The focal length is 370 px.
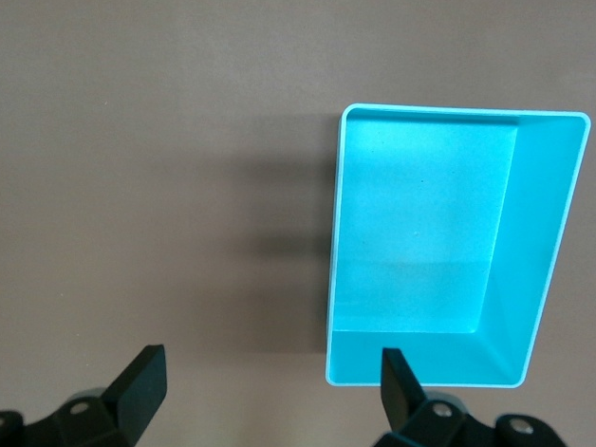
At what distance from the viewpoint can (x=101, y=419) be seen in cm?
10.3

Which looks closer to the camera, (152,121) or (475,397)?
(152,121)

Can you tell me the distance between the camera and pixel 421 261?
49.6 centimetres

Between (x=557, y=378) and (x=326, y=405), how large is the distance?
1.161 feet

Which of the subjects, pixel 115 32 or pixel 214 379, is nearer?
pixel 115 32

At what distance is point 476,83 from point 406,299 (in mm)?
290

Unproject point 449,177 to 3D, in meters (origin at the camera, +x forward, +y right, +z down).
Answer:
(0.463, 0.192, -0.058)

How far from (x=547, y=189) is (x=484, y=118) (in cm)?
10.8

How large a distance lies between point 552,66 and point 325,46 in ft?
0.881

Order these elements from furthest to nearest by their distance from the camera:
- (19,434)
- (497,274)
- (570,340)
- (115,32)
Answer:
(570,340)
(497,274)
(115,32)
(19,434)

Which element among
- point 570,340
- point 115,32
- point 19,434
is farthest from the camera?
point 570,340

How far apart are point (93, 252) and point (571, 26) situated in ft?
2.115

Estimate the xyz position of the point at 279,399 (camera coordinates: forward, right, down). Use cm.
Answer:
(55.7, -2.8, 26.8)

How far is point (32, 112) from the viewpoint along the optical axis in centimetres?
43.5

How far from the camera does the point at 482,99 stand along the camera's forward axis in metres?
0.435

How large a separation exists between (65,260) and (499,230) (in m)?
0.577

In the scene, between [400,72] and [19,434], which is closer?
[19,434]

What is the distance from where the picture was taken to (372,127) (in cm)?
44.5

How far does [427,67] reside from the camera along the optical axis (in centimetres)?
42.5

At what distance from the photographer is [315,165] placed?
17.98 inches

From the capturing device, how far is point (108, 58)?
16.50 inches

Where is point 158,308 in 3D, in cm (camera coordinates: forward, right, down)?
(51.1, -19.3, 11.9)

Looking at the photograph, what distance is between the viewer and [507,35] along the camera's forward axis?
415 mm
